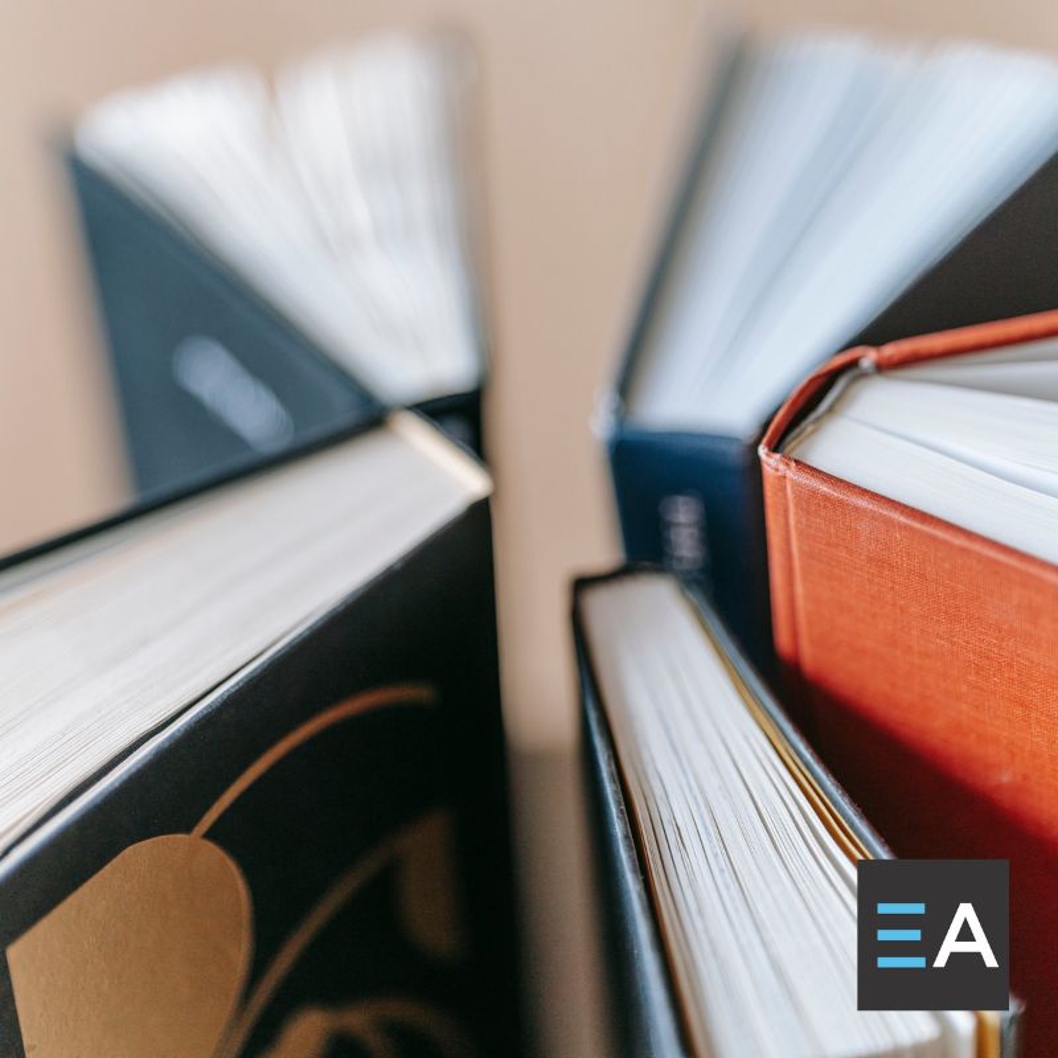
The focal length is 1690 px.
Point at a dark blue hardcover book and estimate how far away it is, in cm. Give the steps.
Location: (213, 349)
Endpoints: (66, 159), (479, 452)
Size in pixels = sqrt((479 - 66)**2 + (452 - 159)**2) = 506 px
Real size ~ 16.0 cm
Depth = focal length * real size / size in pixels = 1690 * 16.0 / 506 = 53.4 cm
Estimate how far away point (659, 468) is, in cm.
42.1
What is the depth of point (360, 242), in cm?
51.6
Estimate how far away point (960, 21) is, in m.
0.533
